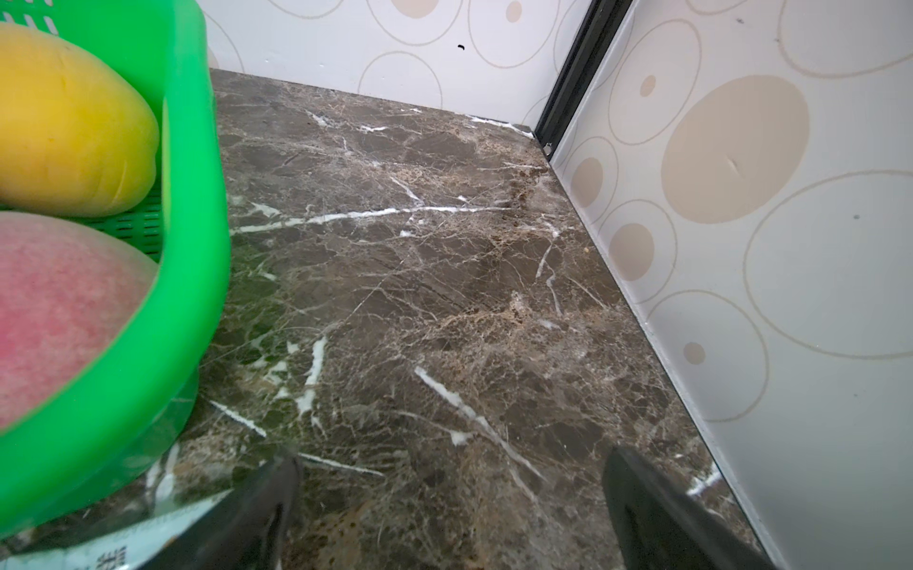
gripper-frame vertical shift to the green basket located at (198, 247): Up 2.3 inches.
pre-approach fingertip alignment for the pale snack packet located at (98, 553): Left 4.6 inches, down 1.3 inches.
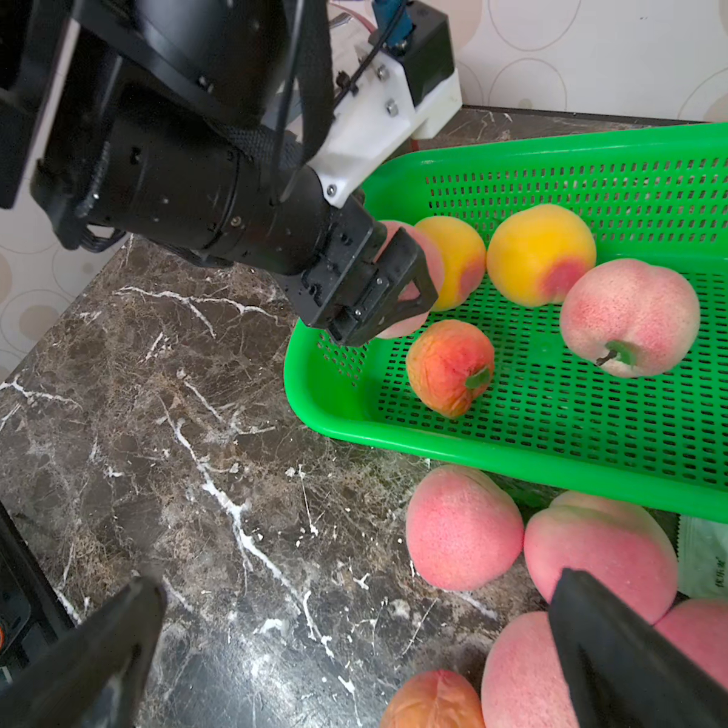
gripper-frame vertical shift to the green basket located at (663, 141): Up 3.5 inches.
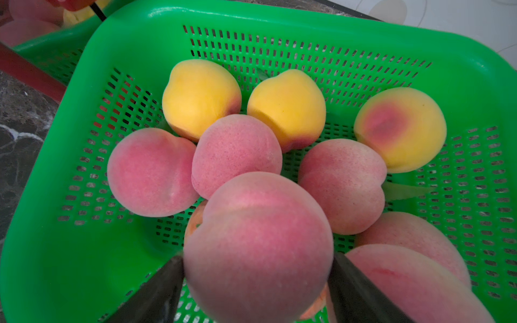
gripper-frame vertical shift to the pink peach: Up 1.1 inches.
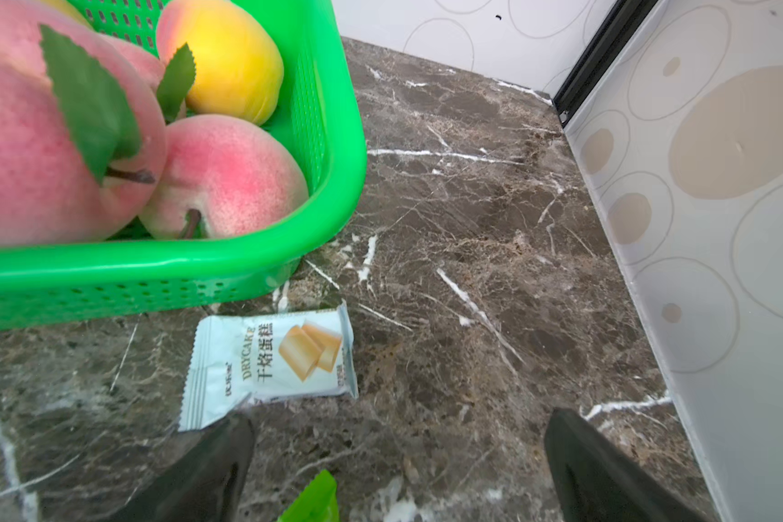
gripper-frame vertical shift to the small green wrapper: Down 2.9 inches.
